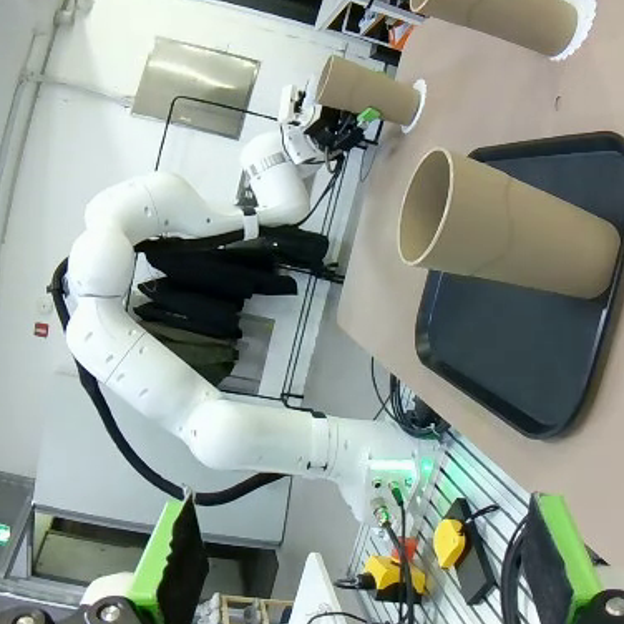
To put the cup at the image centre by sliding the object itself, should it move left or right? left
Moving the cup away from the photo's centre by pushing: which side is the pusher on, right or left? left
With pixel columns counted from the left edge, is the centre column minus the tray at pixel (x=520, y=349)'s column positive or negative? negative
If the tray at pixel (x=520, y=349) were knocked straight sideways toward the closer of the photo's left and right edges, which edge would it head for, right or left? right
